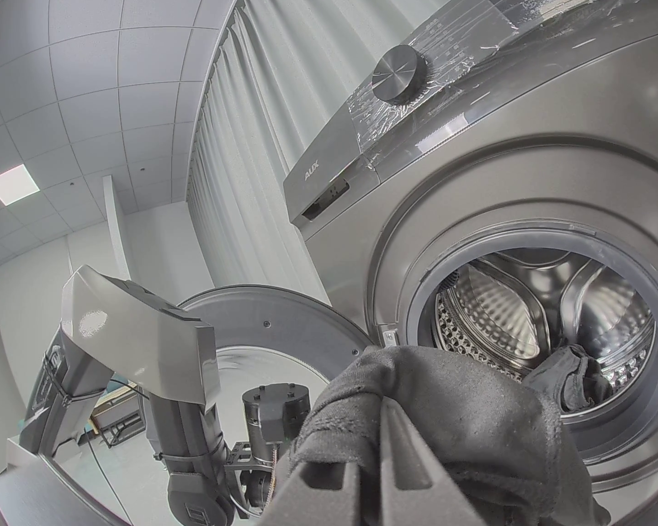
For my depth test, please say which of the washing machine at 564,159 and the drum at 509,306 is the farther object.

The drum.

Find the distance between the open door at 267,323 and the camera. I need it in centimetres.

32.8 centimetres.

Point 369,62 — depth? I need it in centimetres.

76.0 centimetres.

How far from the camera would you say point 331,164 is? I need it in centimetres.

30.8 centimetres.

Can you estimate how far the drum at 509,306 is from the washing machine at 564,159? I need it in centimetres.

42.6 centimetres.

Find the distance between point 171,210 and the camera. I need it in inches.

155.9 inches.

